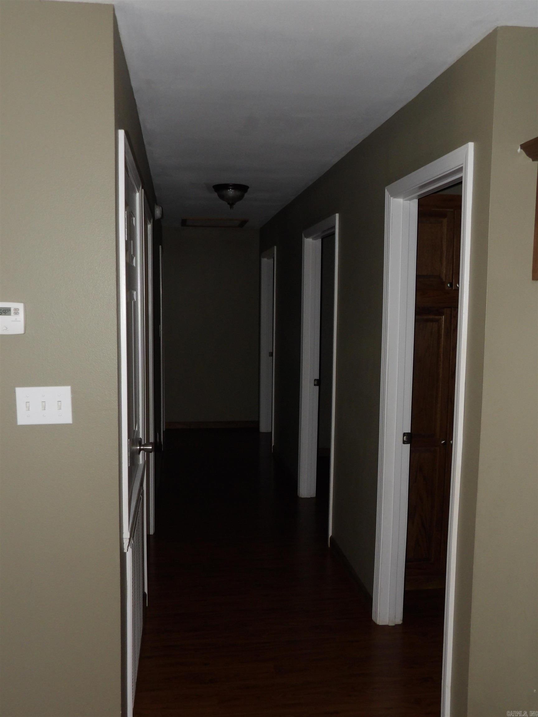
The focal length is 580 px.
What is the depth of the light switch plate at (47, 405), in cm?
175.5
